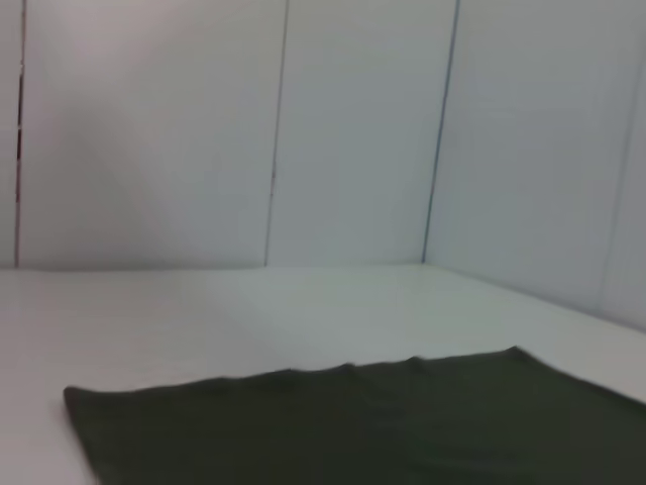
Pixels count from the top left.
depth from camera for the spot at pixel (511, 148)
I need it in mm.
1126 millimeters
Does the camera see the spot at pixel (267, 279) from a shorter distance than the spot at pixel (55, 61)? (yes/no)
No
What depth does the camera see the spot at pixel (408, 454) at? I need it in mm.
468 millimeters
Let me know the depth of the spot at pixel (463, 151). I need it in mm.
1214 millimeters
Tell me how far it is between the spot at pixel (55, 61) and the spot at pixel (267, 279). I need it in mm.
443 millimeters
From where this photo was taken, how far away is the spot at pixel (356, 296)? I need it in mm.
951 millimeters
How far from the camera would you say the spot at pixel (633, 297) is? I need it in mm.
951 millimeters
